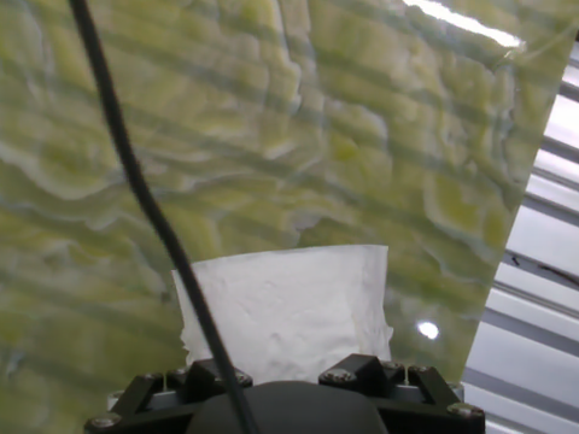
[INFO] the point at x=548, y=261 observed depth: 35 centimetres
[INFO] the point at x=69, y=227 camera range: 33 centimetres
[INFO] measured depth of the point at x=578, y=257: 35 centimetres
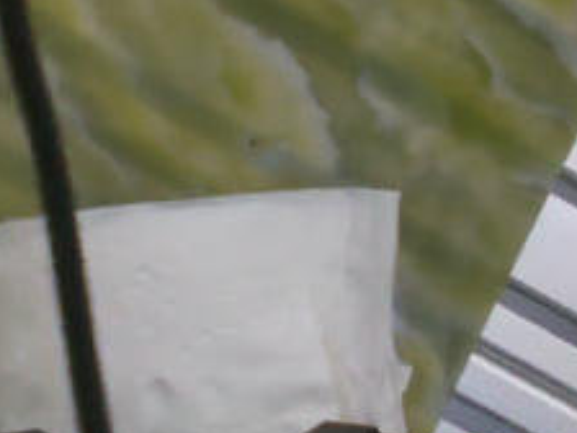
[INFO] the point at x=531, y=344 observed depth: 38 centimetres
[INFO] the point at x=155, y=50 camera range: 35 centimetres
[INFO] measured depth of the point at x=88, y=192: 34 centimetres
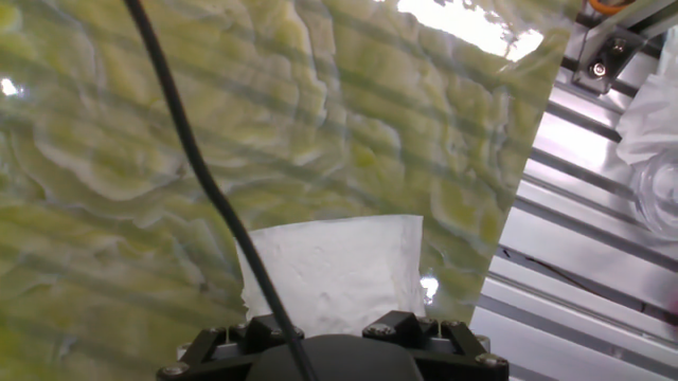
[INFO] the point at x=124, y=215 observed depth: 32 centimetres
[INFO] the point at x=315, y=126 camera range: 35 centimetres
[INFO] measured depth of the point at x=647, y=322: 37 centimetres
